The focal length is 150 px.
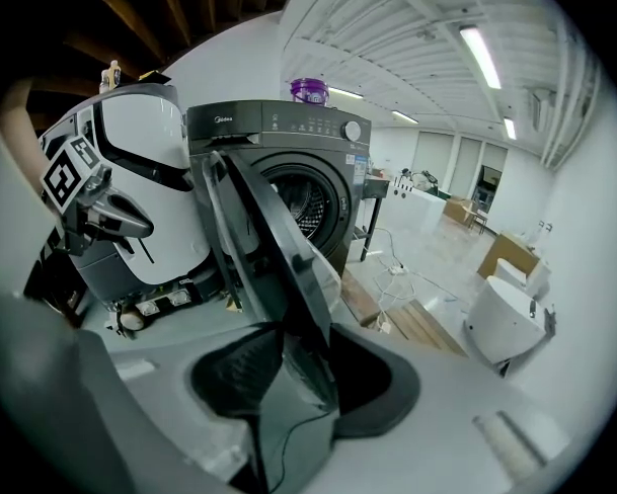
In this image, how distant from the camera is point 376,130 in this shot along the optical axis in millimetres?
4774

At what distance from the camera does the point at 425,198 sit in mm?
2229

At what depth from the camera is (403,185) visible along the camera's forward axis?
259.2 cm

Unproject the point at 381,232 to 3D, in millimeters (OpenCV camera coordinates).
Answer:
(1124, -229, 2232)

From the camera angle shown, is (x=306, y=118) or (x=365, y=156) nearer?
(x=306, y=118)

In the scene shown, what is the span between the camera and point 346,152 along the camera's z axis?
1.520ft

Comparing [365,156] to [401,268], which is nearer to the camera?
[365,156]

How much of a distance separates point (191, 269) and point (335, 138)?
2.655 ft

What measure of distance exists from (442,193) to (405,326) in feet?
16.348

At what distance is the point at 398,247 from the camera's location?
1890 millimetres

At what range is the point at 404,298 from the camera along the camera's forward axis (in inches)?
45.98

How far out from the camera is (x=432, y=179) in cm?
373.9

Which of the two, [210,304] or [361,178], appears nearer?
[361,178]

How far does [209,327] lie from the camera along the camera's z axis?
2.105ft

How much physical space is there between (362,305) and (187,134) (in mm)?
1018

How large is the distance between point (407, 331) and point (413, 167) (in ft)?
19.664

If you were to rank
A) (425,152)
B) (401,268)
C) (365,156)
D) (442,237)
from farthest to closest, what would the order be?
(425,152)
(442,237)
(401,268)
(365,156)

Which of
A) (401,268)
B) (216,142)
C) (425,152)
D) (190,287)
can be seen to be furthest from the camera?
(425,152)

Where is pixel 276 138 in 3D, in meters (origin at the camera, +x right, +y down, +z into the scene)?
(-0.089, -0.301, 0.368)

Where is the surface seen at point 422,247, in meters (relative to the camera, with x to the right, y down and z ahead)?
(1.659, 0.002, 1.928)

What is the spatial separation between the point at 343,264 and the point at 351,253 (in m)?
0.949

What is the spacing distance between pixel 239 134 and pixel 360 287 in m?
0.942

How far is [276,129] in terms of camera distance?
0.355 metres
